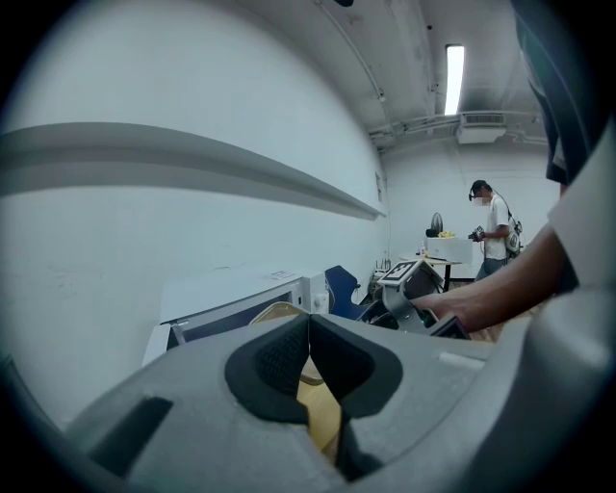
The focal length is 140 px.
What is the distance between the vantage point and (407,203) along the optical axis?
2806mm

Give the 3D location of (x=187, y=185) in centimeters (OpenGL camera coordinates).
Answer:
(-50.5, 24.6, -47.5)

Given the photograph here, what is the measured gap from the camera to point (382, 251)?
287.3 cm

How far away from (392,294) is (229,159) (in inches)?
30.48

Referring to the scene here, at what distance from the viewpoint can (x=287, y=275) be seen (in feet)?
1.431

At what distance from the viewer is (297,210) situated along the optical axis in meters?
0.992

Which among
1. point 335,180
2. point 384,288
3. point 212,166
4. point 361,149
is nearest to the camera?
point 384,288

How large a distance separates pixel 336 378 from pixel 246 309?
303mm

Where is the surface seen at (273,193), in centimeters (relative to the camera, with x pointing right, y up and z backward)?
(-21.1, 31.0, -83.3)

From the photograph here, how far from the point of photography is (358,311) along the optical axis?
121.7 cm

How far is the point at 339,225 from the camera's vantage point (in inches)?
57.39

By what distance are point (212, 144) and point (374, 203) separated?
87.60 inches

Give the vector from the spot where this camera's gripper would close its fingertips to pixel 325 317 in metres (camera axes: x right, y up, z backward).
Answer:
(0.004, 0.002, 0.013)

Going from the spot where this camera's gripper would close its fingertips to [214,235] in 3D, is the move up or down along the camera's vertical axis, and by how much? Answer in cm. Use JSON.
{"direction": "up", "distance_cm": 9.4}

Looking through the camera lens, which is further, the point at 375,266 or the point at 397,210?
the point at 397,210

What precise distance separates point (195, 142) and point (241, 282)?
1.785 feet

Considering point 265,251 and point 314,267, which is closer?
point 265,251

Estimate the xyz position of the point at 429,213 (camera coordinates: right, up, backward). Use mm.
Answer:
(2553, 663, -2523)

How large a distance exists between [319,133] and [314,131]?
0.227 ft

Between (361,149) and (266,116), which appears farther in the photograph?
(361,149)

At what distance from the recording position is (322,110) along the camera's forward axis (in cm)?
103.6

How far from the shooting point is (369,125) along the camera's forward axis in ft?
7.334

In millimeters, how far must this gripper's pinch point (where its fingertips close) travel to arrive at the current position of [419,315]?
137

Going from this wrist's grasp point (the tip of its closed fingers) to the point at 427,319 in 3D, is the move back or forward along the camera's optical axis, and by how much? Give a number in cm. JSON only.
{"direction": "forward", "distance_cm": 2.8}

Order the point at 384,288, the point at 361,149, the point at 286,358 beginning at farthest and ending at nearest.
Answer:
the point at 361,149 → the point at 384,288 → the point at 286,358

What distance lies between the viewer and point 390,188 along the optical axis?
9.958 feet

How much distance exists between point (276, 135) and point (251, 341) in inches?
33.72
